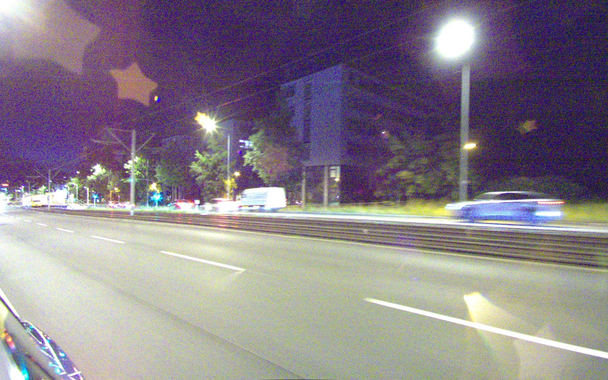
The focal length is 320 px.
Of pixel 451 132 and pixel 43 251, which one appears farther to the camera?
pixel 451 132

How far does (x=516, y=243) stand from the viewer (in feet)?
27.7

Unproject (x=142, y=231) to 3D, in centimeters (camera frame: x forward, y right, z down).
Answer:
(1293, -642, 171)

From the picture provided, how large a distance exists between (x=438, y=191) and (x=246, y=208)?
2053cm

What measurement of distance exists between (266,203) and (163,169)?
3223 centimetres

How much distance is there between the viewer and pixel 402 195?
34.7 metres

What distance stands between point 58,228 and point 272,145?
2198 centimetres

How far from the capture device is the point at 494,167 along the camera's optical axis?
172 feet

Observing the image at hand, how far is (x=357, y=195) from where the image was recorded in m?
52.8

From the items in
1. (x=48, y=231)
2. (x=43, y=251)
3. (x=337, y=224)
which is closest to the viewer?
(x=43, y=251)

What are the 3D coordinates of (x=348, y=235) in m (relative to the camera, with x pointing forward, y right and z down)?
(11.16, 1.73, 1.59)

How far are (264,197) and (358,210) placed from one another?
406 inches

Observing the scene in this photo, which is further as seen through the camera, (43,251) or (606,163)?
(606,163)

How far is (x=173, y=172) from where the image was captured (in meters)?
58.1

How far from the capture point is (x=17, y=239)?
12.3m

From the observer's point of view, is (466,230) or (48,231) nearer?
(466,230)

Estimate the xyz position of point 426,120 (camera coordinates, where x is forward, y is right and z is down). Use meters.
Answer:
(62.31, 25.04, -13.04)

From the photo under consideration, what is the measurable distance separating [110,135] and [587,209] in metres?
34.5

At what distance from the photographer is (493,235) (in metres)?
9.91

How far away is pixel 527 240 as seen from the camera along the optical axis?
936cm

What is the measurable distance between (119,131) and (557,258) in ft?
95.2

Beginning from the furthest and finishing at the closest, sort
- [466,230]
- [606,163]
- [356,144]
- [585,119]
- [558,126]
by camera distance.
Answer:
[558,126]
[356,144]
[585,119]
[606,163]
[466,230]

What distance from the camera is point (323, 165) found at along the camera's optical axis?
47.5 m
